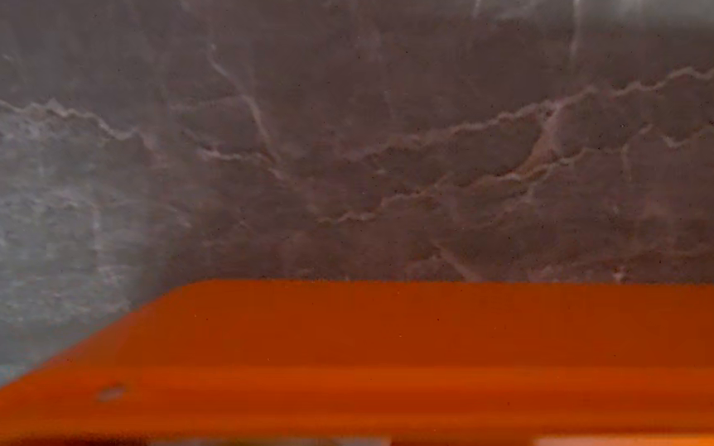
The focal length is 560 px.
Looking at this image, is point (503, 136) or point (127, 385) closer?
point (127, 385)

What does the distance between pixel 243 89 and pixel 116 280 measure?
0.042 meters

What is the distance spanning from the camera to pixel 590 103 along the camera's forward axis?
0.344 ft

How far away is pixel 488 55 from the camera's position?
0.344 ft

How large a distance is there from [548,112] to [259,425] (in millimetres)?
80

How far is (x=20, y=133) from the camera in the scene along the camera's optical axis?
0.109 m

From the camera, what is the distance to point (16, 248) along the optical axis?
0.363ft

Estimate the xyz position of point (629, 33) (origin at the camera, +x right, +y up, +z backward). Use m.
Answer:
(0.049, 0.031, -0.104)

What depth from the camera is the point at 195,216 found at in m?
0.109

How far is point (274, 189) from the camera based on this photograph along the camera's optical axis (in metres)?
0.108

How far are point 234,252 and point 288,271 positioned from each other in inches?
0.43

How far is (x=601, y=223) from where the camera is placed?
10.6cm

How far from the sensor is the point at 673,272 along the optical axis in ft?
0.348

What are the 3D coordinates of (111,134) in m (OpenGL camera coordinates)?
(-0.045, 0.015, -0.108)

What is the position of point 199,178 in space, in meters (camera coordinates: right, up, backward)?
(-0.030, 0.007, -0.108)

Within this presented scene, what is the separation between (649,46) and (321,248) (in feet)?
0.226

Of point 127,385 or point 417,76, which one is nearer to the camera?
point 127,385

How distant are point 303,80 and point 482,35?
0.033 meters

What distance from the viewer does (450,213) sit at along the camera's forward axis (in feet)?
0.351

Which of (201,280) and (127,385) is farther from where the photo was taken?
(201,280)
